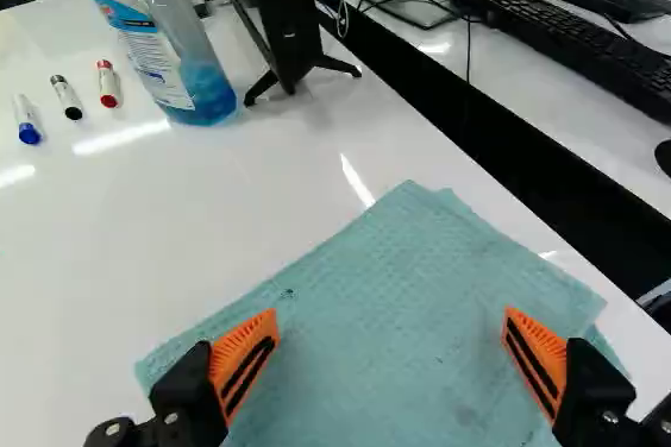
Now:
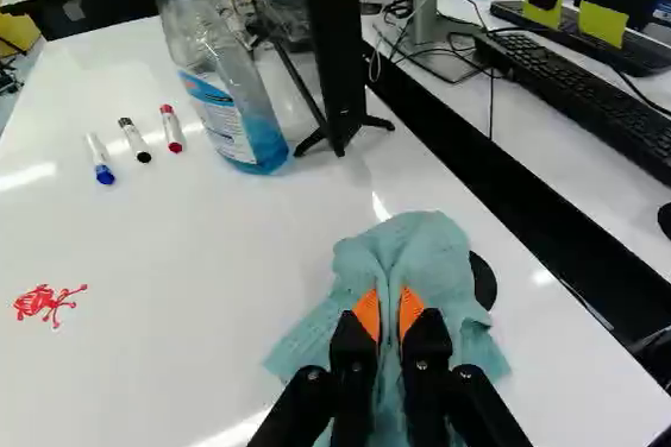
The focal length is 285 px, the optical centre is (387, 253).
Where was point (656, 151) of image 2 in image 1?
[650, 85]
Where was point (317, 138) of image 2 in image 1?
[269, 83]
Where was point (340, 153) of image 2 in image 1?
[291, 92]
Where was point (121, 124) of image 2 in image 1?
[53, 81]
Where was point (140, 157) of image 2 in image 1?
[69, 113]
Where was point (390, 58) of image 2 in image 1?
[358, 8]
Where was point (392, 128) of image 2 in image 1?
[357, 75]
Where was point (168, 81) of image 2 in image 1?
[112, 40]
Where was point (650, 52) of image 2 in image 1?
[637, 0]
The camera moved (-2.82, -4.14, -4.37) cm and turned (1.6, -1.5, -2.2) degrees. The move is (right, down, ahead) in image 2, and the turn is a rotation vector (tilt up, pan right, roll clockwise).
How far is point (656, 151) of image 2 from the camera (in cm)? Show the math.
In image 1: (650, 85)
Lens distortion: too large to triangulate
Depth by eye ≈ 35.4 cm
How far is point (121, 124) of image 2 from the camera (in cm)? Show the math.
In image 1: (53, 81)
Lens distortion: too large to triangulate
Depth by eye ≈ 42.8 cm
